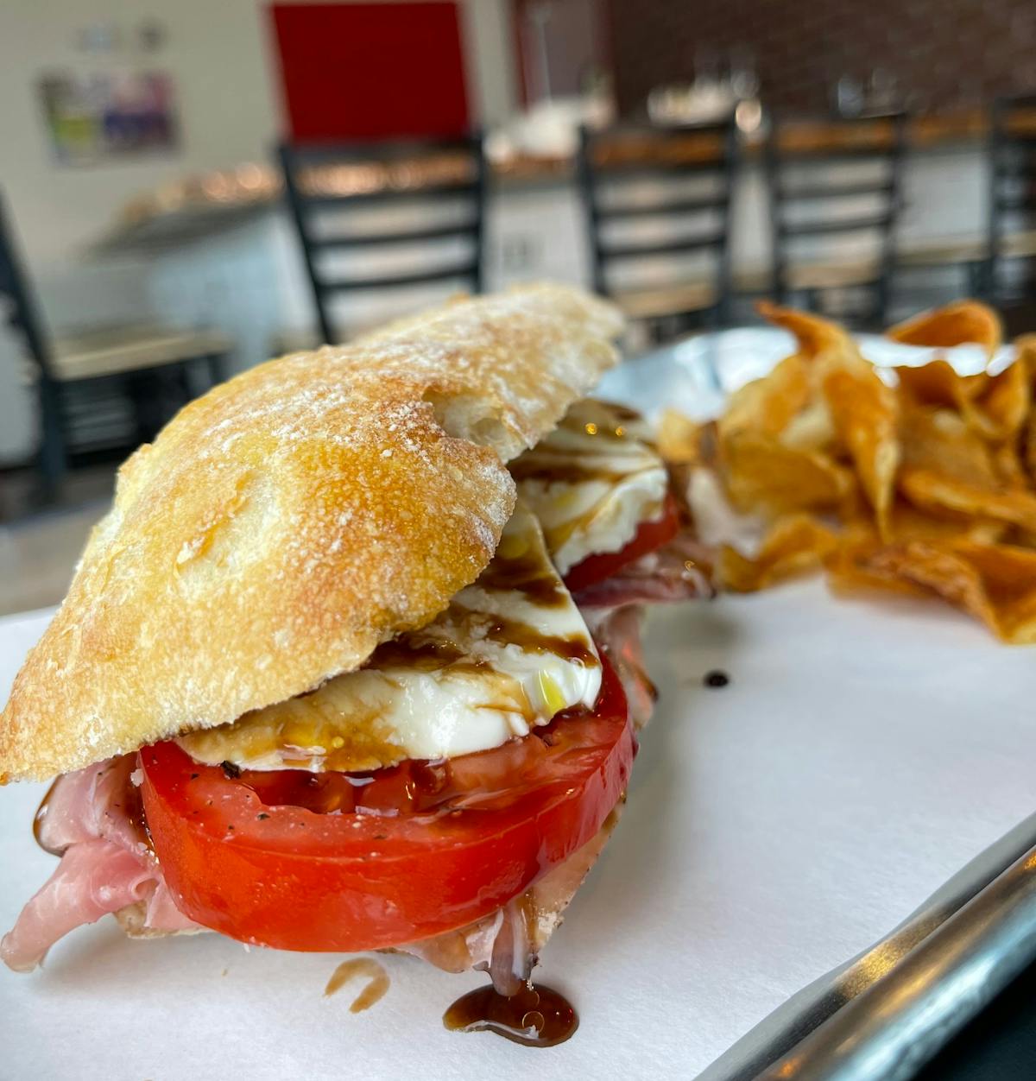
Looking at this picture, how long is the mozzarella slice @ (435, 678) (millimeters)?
Roughly 64 millimeters.
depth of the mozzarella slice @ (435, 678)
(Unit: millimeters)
It's about 230 millimeters away.
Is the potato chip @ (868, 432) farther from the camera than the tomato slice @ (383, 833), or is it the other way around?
The potato chip is farther.
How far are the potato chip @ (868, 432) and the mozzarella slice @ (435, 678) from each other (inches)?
Just about 6.0 inches.
